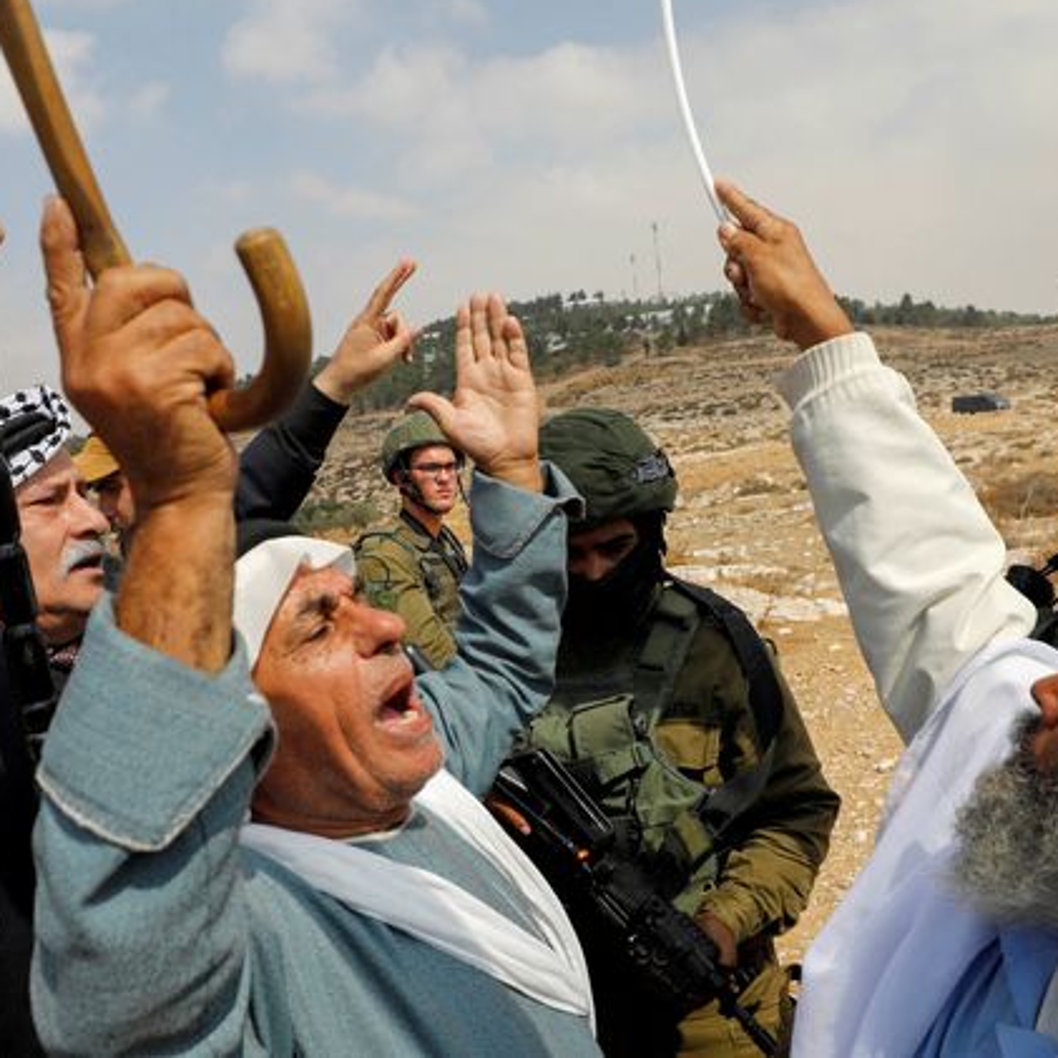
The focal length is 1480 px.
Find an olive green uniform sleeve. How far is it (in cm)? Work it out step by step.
Position in the image: (780, 805)
Opposite edges: (702, 627), (790, 923)
Apparent size = √((790 - 702)² + (923 - 627)²) = 309 px
Physical size ≈ 41.9 cm
Distance from the camera = focal length · physical size / apparent size = 1480 · 41.9 / 309 = 200.7 cm
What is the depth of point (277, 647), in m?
1.187
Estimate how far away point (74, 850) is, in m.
0.842
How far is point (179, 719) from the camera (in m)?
0.856
